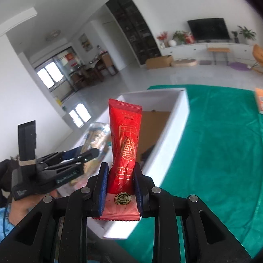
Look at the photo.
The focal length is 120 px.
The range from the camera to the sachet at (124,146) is 0.10m.
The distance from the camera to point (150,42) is 2.54m.
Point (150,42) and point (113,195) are 3.40m apart.
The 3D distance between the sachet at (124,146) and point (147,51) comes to 3.47m.
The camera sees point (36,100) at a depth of 1.48m.
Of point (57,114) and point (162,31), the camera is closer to point (57,114).
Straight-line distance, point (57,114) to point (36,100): 0.47m.
